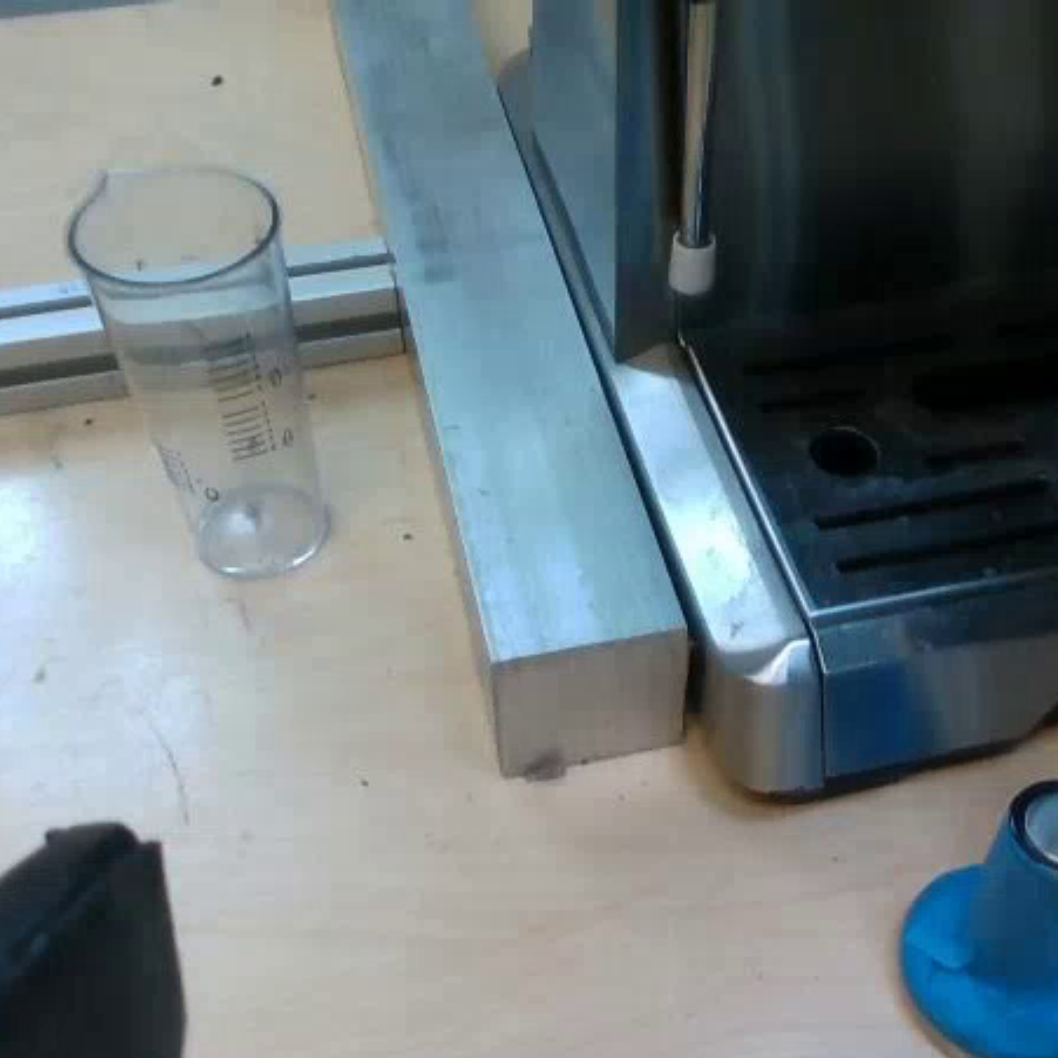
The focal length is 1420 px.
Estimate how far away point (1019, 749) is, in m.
0.39
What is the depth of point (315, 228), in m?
0.55
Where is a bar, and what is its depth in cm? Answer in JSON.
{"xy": [524, 470], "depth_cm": 39.4}
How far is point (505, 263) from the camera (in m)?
0.46
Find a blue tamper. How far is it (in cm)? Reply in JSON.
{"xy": [993, 939], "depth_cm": 31.8}
